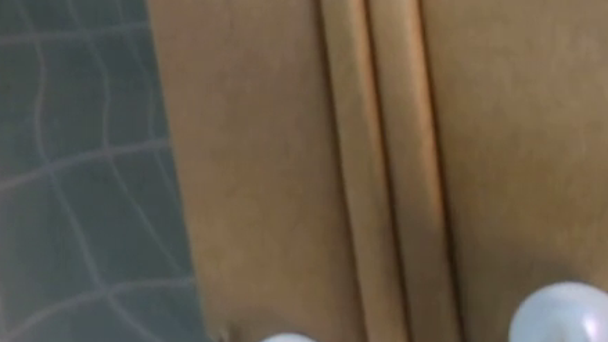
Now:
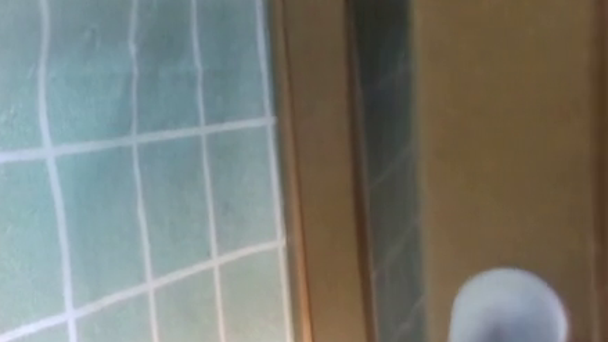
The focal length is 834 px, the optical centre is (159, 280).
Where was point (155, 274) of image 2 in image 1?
out of view
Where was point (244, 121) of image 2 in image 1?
out of view
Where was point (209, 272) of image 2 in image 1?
out of view
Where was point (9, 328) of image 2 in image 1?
out of view
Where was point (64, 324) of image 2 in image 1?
out of view
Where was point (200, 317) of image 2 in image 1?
out of view
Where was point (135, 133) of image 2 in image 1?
out of view
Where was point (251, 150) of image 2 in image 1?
out of view
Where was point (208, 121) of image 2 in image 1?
out of view
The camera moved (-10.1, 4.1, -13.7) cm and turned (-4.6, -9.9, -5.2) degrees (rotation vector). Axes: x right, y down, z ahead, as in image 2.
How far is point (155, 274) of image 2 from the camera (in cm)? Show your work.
Same point in image 1: out of view, so can't triangulate
Depth by eye ≈ 29.0 cm
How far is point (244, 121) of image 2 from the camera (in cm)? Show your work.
Same point in image 1: out of view, so can't triangulate
Depth by eye ≈ 33.2 cm
